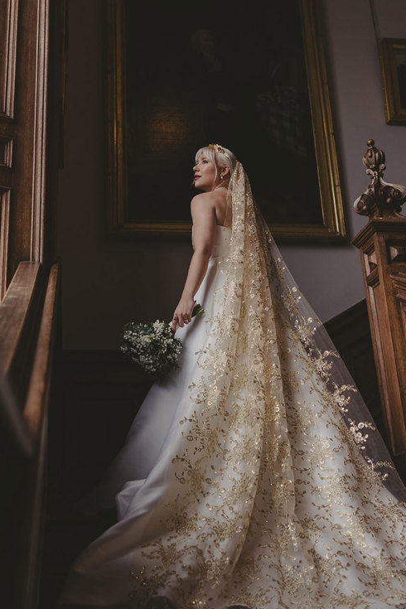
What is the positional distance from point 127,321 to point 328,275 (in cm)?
175

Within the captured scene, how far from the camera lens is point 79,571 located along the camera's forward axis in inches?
88.9

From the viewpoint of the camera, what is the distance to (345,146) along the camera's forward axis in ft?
20.3

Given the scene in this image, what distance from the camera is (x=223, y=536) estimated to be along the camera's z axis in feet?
8.18

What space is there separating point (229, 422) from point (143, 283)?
2.58 metres

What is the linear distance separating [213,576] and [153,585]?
0.73 ft

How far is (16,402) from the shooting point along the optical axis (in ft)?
2.11

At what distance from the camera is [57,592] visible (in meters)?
2.29

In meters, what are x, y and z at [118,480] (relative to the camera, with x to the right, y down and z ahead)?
(-0.42, 0.87, 3.39)

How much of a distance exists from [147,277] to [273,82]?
7.28ft

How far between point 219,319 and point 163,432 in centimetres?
65

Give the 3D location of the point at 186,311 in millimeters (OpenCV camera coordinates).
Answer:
(-90, 39, 3643)

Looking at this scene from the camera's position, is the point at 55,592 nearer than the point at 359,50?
Yes

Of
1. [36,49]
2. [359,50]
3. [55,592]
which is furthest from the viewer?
[359,50]

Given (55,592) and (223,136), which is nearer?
(55,592)

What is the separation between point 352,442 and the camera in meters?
2.99

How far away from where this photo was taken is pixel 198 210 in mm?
3948

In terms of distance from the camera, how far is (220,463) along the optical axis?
9.37 ft

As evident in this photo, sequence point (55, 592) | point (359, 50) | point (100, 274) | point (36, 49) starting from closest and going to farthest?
point (55, 592) → point (36, 49) → point (100, 274) → point (359, 50)

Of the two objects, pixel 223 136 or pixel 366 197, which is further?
pixel 223 136

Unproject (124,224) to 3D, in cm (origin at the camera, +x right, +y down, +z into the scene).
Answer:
(-62, -63, 545)

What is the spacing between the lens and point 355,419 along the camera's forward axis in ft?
10.3

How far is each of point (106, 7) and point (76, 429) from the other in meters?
3.78
